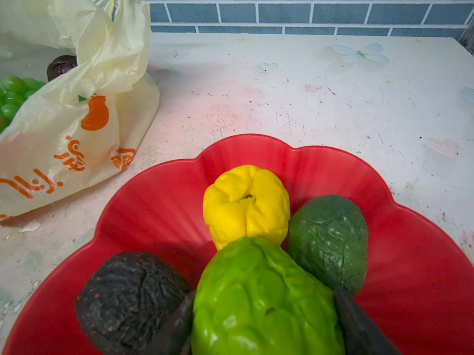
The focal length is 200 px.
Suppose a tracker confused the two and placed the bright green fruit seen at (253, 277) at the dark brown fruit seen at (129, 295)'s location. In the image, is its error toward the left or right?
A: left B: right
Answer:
A
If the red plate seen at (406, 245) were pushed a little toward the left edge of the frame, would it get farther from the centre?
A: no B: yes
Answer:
A
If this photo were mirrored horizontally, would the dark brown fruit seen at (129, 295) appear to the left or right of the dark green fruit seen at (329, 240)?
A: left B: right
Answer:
B
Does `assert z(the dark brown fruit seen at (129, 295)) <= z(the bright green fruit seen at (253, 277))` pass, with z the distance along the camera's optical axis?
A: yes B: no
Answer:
B
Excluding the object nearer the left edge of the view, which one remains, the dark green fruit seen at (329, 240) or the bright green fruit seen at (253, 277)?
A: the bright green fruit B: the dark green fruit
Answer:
B
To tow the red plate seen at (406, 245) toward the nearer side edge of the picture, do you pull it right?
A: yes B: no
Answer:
A
